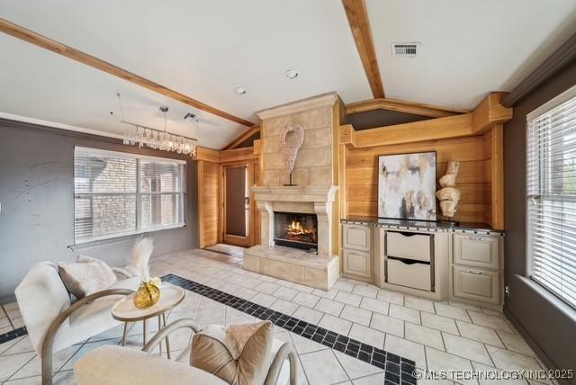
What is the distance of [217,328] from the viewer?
110 cm

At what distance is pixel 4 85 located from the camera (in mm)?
2377

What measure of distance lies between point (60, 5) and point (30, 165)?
2542 millimetres

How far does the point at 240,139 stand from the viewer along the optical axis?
16.5 ft

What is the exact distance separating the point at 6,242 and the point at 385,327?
16.0ft

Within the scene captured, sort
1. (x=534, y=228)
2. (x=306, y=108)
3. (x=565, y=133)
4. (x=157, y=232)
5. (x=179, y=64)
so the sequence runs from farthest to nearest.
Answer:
(x=157, y=232) > (x=306, y=108) > (x=179, y=64) > (x=534, y=228) > (x=565, y=133)

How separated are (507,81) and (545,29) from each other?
72cm

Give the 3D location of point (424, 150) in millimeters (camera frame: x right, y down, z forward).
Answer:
(2097, -644, 3197)

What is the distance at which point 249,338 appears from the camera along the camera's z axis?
929mm

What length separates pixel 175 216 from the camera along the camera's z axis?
4.84m

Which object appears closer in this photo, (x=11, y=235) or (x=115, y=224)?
(x=11, y=235)

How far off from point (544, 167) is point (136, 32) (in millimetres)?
3949

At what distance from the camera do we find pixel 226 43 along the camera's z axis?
7.12 feet

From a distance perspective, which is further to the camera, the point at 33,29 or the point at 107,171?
the point at 107,171

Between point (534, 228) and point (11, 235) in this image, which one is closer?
point (534, 228)

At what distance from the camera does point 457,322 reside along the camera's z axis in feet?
7.27

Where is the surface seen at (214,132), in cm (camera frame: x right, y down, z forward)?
(-158, -129, 448)

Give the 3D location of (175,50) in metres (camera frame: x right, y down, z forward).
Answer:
(-1.19, -1.51, 2.21)

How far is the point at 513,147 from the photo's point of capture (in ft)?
7.37

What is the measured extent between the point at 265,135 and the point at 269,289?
260 centimetres

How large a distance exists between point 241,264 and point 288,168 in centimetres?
205

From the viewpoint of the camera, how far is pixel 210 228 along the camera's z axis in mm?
5398

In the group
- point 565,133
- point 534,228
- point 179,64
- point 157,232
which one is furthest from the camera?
point 157,232
